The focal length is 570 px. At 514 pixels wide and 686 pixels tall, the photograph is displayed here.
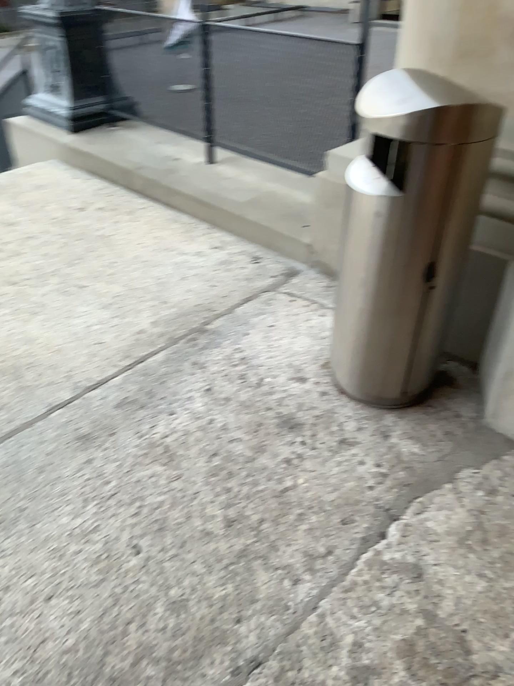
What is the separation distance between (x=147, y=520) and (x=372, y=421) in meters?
0.84

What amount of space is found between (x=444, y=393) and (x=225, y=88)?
7.53 ft

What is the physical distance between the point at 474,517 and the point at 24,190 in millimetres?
3414

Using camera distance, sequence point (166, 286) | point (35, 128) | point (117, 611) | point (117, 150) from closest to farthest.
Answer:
point (117, 611)
point (166, 286)
point (117, 150)
point (35, 128)

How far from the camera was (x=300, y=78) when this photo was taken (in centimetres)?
296

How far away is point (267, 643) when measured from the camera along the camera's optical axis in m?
1.37

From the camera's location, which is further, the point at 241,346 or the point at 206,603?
the point at 241,346

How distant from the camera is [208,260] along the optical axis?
296 cm

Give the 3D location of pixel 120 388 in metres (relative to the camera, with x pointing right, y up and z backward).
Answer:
(-0.51, -0.20, -2.13)

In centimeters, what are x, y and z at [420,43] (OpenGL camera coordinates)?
(64, 113, -219)

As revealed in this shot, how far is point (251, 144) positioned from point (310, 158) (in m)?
0.46

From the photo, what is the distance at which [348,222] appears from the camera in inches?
75.9

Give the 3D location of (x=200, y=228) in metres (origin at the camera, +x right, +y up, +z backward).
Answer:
(-0.32, 0.62, -3.28)

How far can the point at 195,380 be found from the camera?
7.13 ft

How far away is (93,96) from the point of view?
420 centimetres

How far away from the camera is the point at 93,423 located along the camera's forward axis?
1979mm

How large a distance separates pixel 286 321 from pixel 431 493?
1016mm

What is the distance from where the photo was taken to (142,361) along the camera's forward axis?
2266 mm

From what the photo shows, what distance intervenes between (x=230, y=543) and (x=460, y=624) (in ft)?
2.05

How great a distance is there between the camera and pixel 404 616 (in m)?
1.42

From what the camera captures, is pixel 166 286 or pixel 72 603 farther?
pixel 166 286

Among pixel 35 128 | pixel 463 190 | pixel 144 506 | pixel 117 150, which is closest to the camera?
pixel 463 190
